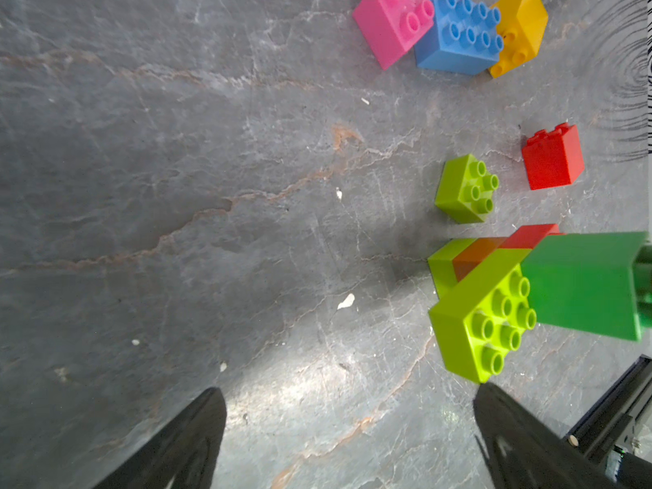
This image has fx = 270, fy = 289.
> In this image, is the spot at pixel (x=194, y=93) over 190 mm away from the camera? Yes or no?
No
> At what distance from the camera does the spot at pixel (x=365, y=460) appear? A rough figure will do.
About 154 mm
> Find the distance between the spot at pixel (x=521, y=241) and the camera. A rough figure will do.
About 142 mm
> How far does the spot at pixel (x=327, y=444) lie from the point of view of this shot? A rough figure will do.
About 142 mm
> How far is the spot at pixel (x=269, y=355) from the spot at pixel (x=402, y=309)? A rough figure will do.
About 84 mm
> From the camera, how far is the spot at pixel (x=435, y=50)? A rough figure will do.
About 158 mm
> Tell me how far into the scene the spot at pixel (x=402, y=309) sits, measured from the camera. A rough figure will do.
About 167 mm
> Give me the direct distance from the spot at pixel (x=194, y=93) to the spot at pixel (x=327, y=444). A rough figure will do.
About 165 mm
